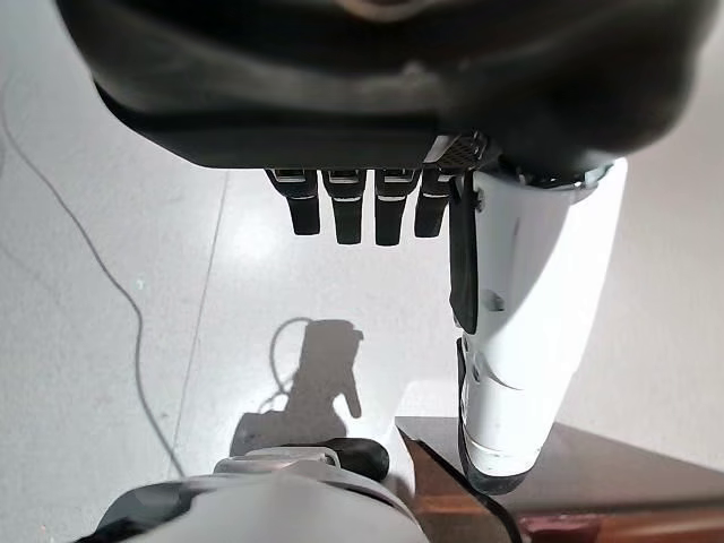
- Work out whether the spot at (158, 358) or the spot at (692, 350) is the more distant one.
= spot at (692, 350)
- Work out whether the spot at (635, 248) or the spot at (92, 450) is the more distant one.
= spot at (635, 248)
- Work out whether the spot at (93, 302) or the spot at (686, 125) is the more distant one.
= spot at (686, 125)
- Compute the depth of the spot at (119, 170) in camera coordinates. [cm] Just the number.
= 67
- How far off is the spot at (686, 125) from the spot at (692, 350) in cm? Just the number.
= 53
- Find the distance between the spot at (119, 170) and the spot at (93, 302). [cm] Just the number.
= 25
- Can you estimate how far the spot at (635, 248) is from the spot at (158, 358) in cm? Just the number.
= 86
